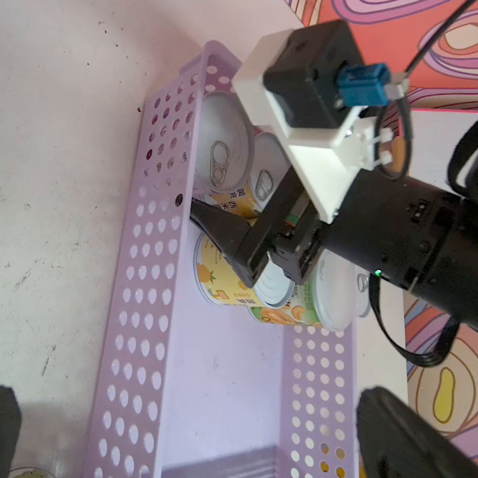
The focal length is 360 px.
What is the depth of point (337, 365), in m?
0.373
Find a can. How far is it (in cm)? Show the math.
Location: (222, 286)
Opposite edges: (195, 263), (287, 301)
Span in the image = sqrt((287 - 195)^2 + (301 - 263)^2) = 100 px
Physical span ≈ 8.8 cm
Depth = focal length * physical span / span in the image = 360 * 8.8 / 100 = 31.7 cm
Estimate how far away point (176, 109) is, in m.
0.271
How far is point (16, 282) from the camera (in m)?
0.223
